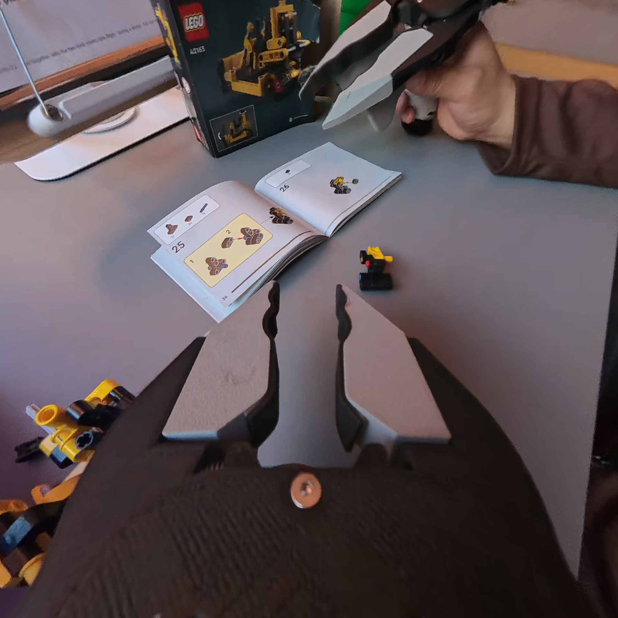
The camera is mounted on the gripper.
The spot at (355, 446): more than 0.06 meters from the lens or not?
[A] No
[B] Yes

B

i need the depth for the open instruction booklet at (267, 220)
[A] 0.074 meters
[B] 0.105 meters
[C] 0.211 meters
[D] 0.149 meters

C

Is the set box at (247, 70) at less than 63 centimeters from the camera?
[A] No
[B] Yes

B

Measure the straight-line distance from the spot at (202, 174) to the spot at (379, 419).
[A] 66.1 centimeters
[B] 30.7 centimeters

B

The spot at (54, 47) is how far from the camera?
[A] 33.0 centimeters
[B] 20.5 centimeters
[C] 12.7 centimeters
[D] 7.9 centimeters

B

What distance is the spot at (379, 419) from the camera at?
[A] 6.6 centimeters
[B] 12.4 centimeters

A

